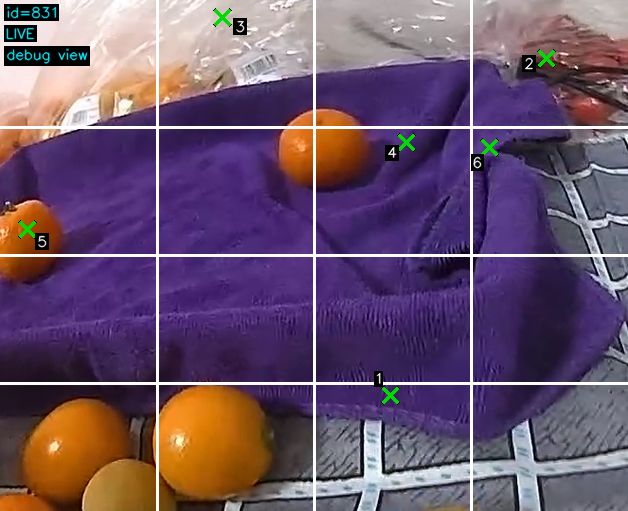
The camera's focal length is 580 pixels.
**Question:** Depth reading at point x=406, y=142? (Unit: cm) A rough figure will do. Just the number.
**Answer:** 28

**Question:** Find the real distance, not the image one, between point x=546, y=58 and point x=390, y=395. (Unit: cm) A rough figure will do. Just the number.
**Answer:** 26

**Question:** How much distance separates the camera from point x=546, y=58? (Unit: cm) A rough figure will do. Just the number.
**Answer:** 32

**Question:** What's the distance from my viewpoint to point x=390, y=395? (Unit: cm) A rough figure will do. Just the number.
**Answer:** 16

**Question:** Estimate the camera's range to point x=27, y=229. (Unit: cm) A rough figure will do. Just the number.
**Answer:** 28

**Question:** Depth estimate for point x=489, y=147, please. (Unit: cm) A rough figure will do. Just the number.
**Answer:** 23

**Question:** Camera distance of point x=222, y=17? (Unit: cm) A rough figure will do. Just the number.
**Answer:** 40

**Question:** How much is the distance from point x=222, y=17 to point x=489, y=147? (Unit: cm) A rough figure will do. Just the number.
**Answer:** 26

